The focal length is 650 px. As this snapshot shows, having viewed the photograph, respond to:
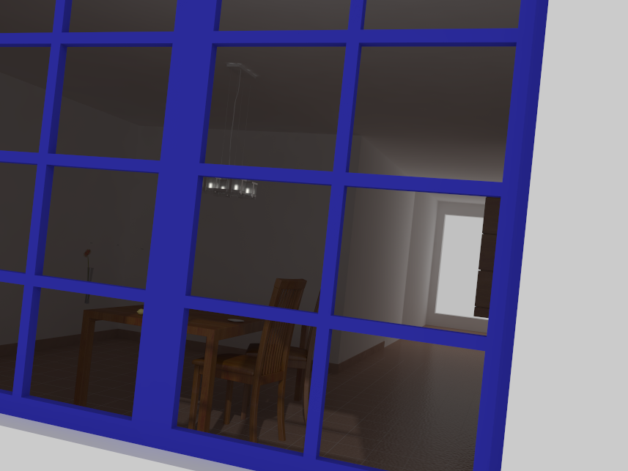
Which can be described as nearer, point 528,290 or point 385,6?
point 528,290

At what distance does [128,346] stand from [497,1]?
214 inches

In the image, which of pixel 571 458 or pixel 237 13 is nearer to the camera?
pixel 571 458

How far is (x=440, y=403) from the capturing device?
5.82 metres

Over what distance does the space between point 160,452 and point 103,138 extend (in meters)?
5.94

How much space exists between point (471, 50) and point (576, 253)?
109 inches

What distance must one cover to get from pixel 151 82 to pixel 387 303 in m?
4.86

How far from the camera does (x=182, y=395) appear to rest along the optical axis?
16.8 ft

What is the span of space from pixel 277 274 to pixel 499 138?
2.67 m

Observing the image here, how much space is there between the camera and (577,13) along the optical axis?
4.29ft

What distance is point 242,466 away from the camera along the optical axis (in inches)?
61.5

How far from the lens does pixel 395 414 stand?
525 centimetres

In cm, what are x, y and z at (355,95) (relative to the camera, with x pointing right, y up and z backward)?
(10, 33, -154)

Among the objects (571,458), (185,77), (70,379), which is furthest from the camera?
(70,379)

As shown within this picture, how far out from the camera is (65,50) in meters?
1.81

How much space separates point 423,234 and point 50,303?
22.8 feet

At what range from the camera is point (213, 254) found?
23.8 feet

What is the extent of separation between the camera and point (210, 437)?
1.59 m

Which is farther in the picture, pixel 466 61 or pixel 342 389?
pixel 342 389

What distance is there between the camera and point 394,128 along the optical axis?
627 centimetres

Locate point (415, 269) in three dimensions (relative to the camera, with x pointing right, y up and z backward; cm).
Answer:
(172, -59, -1110)

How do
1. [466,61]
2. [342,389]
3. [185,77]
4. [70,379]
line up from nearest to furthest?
[185,77]
[466,61]
[70,379]
[342,389]

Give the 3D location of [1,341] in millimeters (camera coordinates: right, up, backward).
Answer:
(-2844, -966, -5852)
